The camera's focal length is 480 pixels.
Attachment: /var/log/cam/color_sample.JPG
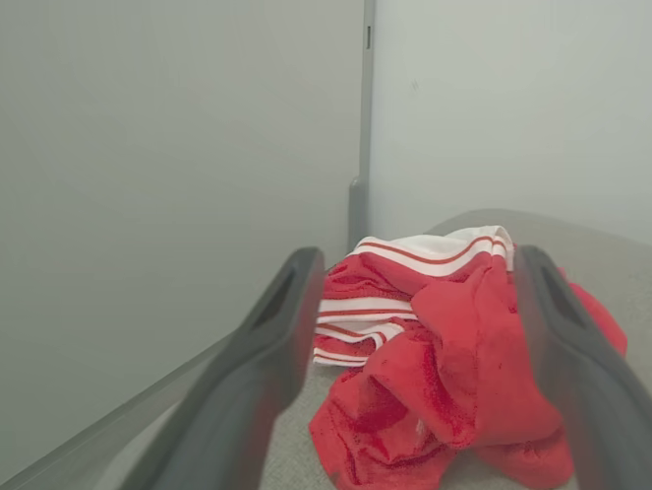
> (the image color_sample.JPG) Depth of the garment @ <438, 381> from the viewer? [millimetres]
240
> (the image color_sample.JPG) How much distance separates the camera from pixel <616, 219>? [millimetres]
649
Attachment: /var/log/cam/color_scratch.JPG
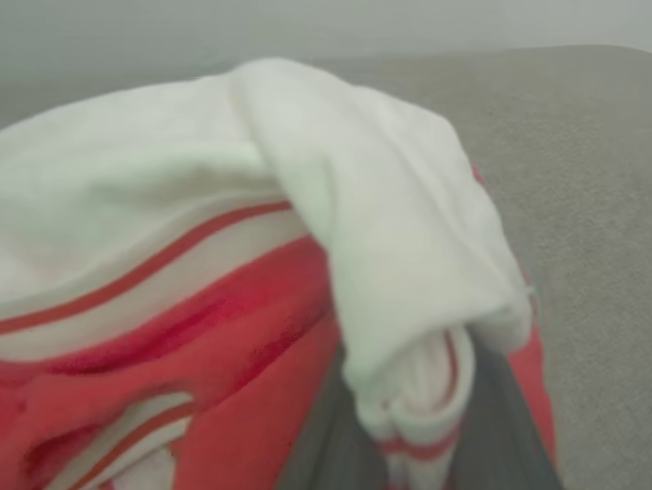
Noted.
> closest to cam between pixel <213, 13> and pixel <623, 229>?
pixel <623, 229>
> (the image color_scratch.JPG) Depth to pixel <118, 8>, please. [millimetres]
477
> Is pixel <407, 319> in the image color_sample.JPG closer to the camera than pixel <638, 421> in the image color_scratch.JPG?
Nope.
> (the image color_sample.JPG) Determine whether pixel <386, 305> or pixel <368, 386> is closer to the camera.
pixel <368, 386>
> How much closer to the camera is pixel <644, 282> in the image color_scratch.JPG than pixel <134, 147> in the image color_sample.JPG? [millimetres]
345
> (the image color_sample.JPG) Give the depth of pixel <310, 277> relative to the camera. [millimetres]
96
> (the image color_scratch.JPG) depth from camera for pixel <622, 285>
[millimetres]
257
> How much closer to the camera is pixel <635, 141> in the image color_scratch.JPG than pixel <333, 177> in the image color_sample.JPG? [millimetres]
528
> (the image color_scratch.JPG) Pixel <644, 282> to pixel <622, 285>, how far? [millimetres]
18
